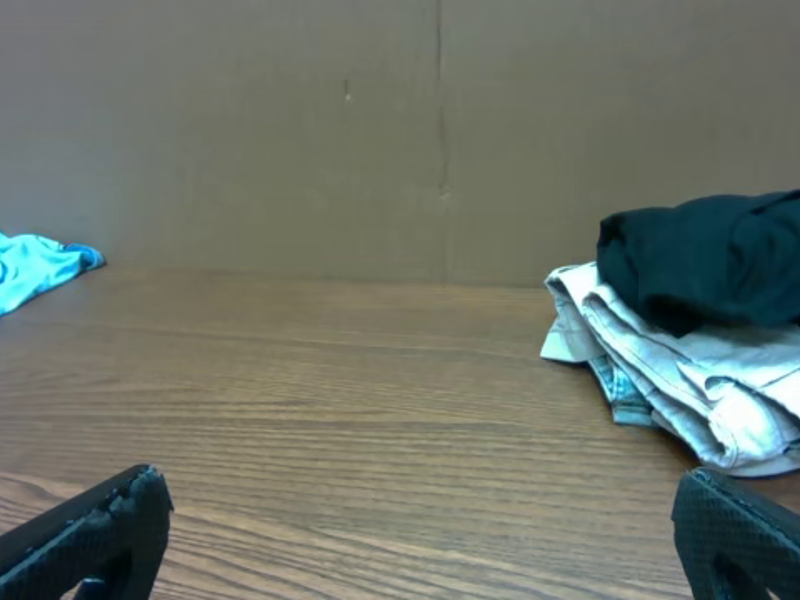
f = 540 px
Question: Align with the black garment at (727, 259): left or right?
Answer: Right

Question: Depth of the black garment at (727, 259) from the viewer (cm)?
Answer: 34.5 cm

